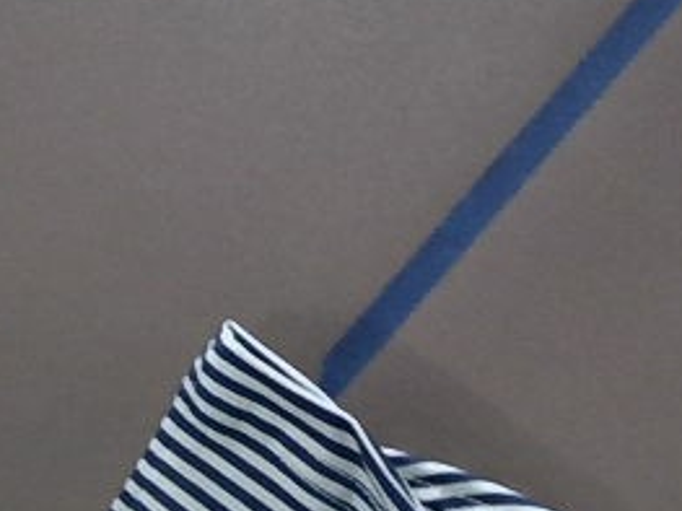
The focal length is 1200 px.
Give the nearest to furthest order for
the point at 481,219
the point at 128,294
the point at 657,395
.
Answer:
the point at 657,395
the point at 481,219
the point at 128,294

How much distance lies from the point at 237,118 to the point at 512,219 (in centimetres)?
8.0

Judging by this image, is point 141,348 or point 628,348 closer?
point 628,348

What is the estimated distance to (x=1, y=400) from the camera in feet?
1.076

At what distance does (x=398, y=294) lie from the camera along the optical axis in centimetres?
30.6

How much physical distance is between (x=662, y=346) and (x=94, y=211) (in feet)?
0.511

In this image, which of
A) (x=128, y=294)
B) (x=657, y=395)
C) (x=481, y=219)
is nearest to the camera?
(x=657, y=395)

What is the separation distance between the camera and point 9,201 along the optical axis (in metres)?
0.341

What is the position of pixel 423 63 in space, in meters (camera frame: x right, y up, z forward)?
(0.022, 0.049, 0.318)

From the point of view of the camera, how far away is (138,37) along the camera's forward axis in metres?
0.342

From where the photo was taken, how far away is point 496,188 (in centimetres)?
30.5

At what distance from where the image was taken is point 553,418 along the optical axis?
0.289 meters

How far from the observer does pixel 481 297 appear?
0.985 feet

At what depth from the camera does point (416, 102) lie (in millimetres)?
316

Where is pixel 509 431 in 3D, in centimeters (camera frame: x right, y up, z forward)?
(4.1, -4.3, 29.1)

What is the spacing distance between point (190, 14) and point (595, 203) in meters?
0.123

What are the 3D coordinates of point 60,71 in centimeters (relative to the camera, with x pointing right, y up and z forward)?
(-7.8, 5.1, 34.6)

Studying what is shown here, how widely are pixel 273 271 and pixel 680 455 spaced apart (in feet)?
0.373

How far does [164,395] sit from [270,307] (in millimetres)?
37

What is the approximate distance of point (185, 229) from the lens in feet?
1.068

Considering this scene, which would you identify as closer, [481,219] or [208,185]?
[481,219]

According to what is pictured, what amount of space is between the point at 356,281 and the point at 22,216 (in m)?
0.098

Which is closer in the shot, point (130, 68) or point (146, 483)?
point (146, 483)
